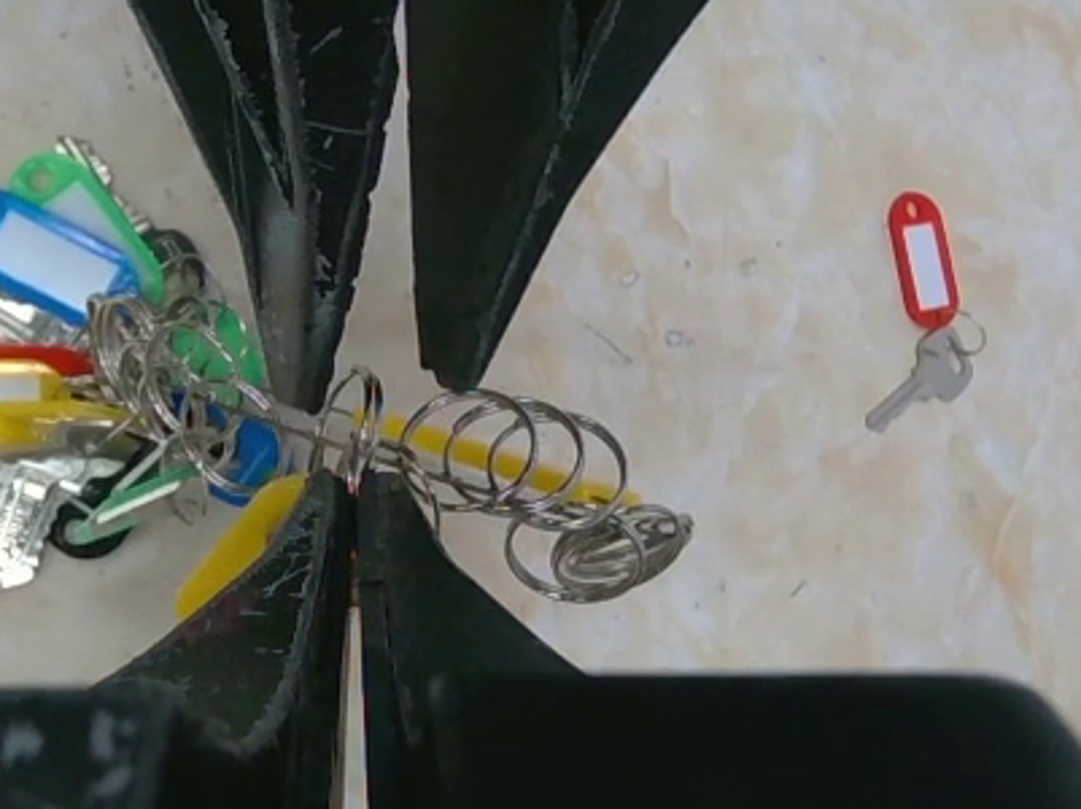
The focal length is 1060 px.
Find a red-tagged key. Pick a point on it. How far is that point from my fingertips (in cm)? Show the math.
Where the fingertips would meet: pixel (364, 495), depth ≈ 14.9 cm
Red-tagged key: pixel (915, 219), depth ≈ 36.9 cm
Forward = object depth - fingertip depth = 36.9 - 14.9 = 22.0 cm
Right of the fingertips ≈ 18.8 cm
Down from the fingertips ≈ -6.6 cm
Distance = √(forward² + right² + down²) = √(22.0² + 18.8² + (-6.6)²) = 29.7 cm
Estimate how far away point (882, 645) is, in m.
0.351
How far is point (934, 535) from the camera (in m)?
0.363
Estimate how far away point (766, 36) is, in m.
0.355
